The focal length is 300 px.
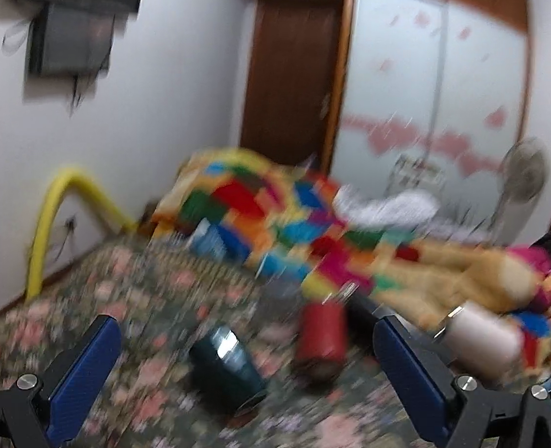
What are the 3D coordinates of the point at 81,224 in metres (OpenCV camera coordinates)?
(-0.962, -0.005, 1.280)

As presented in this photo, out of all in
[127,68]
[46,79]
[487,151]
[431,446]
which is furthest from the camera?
[487,151]

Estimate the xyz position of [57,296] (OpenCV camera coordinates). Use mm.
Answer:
(-411, 137, 450)

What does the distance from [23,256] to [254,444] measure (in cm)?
123.5

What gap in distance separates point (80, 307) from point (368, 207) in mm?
1031

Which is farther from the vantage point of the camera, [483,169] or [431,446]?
[483,169]

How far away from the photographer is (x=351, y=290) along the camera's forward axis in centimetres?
44.7

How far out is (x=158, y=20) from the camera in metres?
1.39

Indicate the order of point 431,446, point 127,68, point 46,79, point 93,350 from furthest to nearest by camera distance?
point 127,68 > point 46,79 > point 431,446 > point 93,350

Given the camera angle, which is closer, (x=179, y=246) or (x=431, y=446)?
(x=431, y=446)

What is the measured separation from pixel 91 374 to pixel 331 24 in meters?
3.08

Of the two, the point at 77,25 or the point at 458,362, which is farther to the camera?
the point at 77,25

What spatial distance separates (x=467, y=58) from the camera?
5.540ft

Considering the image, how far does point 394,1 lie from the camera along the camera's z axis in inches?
66.94

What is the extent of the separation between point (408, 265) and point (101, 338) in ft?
2.87

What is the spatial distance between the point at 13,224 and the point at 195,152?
64.99 inches

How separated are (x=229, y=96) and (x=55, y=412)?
9.837 ft

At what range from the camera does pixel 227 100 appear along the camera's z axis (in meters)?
2.70

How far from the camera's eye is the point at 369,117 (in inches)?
82.47

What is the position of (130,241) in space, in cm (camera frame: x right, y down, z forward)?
(-38.9, 4.5, 74.2)

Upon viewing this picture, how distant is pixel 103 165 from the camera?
1350 millimetres

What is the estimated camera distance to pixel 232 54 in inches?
99.60

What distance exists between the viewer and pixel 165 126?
1.83 m
